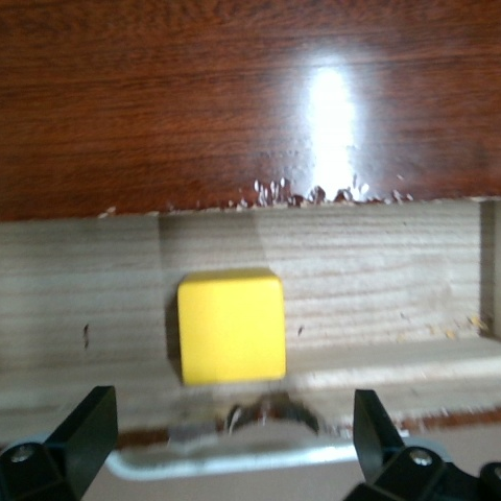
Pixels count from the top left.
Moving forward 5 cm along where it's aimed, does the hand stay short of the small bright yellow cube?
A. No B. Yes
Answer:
A. No
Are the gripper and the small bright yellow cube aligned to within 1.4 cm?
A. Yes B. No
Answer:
B. No
